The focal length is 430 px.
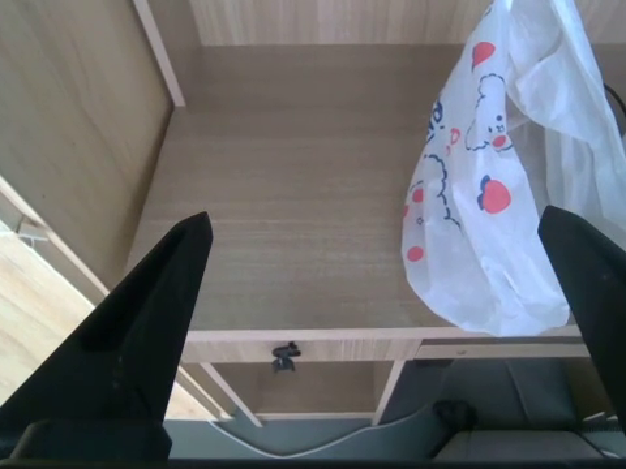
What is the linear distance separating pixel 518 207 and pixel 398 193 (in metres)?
0.20

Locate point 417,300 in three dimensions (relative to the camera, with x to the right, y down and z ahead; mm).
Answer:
(106, 67, 434)

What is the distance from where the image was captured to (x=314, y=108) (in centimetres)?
60.9

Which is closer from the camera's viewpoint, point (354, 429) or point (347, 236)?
point (347, 236)

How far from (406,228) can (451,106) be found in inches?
5.09

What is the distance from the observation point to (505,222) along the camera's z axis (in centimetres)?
33.8

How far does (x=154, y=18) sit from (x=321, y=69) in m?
0.24

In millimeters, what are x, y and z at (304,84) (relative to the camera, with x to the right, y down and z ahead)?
(-12, -218, 641)

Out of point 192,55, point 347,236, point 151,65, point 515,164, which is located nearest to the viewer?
point 515,164

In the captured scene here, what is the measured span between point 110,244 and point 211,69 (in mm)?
322

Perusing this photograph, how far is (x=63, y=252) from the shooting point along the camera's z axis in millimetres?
419

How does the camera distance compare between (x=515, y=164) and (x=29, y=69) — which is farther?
(x=29, y=69)

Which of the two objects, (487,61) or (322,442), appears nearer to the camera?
(487,61)

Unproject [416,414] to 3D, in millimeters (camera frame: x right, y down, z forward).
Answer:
(252, 441, 1041)

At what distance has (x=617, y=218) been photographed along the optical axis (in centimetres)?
45.3

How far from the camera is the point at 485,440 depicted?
1000 millimetres

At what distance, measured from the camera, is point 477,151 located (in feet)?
1.14

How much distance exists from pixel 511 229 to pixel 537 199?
20.4cm

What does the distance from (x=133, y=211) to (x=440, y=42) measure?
0.52 m

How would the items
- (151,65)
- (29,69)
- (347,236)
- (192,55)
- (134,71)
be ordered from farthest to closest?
(192,55), (151,65), (134,71), (347,236), (29,69)

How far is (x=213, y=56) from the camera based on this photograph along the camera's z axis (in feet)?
2.23

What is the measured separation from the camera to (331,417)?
40.26 inches

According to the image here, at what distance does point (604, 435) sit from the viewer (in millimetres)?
996
